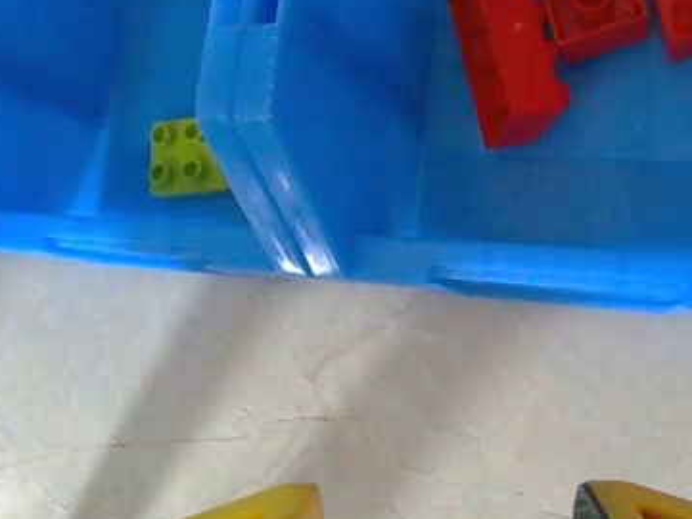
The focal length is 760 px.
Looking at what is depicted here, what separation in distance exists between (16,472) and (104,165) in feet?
0.469

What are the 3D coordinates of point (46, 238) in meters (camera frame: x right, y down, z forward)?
(-0.109, -0.008, 0.293)

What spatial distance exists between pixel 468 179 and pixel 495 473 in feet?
0.357

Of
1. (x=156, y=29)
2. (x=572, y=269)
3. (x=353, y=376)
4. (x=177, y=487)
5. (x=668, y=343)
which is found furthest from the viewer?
(x=156, y=29)

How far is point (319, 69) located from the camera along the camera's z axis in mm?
214

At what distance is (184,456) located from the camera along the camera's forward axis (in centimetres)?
32.3

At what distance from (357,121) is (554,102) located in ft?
0.220

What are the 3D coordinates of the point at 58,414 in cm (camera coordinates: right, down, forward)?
(-12.6, 6.9, 35.2)

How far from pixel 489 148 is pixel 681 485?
0.134 meters

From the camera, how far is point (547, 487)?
0.261 metres

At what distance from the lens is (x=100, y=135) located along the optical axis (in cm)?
35.2

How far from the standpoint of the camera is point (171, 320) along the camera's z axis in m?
0.333

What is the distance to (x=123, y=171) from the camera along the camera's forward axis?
1.139 feet

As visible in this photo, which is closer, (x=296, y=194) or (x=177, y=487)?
(x=296, y=194)

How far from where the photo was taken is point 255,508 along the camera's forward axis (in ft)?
0.279

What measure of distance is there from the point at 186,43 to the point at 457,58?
128mm

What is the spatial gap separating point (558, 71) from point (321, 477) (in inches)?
7.07

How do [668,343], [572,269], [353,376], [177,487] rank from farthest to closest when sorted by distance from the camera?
1. [177,487]
2. [353,376]
3. [668,343]
4. [572,269]

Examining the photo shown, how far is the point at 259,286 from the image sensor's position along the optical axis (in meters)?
0.318

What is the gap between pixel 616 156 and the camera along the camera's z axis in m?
0.260

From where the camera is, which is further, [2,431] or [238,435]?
[2,431]

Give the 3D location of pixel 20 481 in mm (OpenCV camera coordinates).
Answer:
(-144, 99, 356)

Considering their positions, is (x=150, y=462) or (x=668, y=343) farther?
(x=150, y=462)
